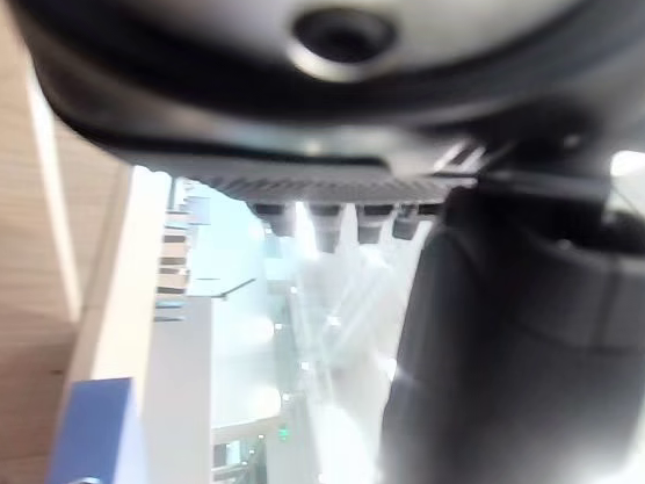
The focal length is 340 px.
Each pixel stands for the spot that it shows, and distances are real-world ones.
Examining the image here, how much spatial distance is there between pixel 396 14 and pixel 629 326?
0.197 ft

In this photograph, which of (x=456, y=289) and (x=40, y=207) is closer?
(x=456, y=289)

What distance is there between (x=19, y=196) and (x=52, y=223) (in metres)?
0.022

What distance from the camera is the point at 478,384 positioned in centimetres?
5.9

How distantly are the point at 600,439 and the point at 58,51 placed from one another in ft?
0.341

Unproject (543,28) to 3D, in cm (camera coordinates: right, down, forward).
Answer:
(3.0, -2.8, 4.6)

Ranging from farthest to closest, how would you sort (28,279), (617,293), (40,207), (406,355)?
(28,279) → (40,207) → (406,355) → (617,293)

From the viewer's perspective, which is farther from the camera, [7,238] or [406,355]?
[7,238]

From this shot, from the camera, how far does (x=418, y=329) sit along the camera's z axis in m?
0.069

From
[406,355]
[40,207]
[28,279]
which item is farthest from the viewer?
[28,279]

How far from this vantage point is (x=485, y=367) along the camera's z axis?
0.058 metres

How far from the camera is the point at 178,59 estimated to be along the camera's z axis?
54mm

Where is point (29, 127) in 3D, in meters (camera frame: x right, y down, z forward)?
(-0.152, -0.059, 0.200)

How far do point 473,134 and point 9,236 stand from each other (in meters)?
0.278

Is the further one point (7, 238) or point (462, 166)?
point (7, 238)

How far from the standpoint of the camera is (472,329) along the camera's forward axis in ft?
0.194

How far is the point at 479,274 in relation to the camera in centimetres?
5.8

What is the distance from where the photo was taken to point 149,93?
0.186 feet

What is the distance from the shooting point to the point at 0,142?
0.657ft

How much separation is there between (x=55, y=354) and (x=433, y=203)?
0.335 metres

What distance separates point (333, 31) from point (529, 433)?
71 millimetres

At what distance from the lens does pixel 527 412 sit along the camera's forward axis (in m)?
0.055

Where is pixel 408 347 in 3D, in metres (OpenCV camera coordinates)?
(0.019, 0.023, 0.072)
